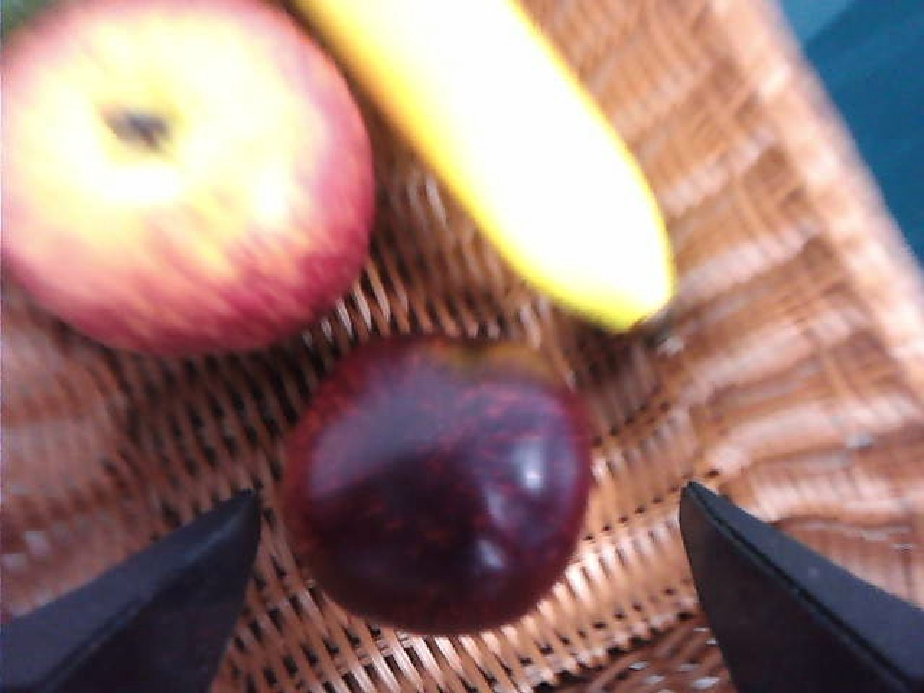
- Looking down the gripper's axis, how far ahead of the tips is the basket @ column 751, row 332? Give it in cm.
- 3.5 cm.
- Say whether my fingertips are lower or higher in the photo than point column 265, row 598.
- Higher.
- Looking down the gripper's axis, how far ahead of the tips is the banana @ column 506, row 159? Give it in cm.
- 3.4 cm.
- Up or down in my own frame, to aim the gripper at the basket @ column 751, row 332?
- Up.
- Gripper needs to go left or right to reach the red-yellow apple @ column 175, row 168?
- Left.
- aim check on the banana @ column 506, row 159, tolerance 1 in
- Nope.
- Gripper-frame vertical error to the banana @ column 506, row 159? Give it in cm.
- Up by 6.0 cm.
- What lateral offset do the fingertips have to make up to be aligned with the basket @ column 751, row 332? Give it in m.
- Right by 0.062 m.
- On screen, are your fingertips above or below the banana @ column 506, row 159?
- Below.
